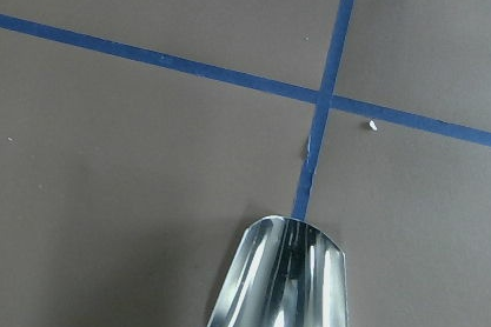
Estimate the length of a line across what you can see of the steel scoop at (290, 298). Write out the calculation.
Actual span ≈ 8.7 cm
Edges: (218, 298), (345, 298)
Span in pixels = 345 - 218 = 127 px
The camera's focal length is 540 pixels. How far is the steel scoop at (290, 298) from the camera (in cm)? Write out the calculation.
Depth = focal length * actual span / span in pixels = 540 * 8.7 / 127 = 37.0 cm
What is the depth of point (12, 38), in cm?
40.3
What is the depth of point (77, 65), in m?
0.401
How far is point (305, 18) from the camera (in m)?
0.408
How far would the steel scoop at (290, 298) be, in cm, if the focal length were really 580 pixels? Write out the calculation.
Depth = focal length * actual span / span in pixels = 580 * 8.7 / 127 = 39.7 cm
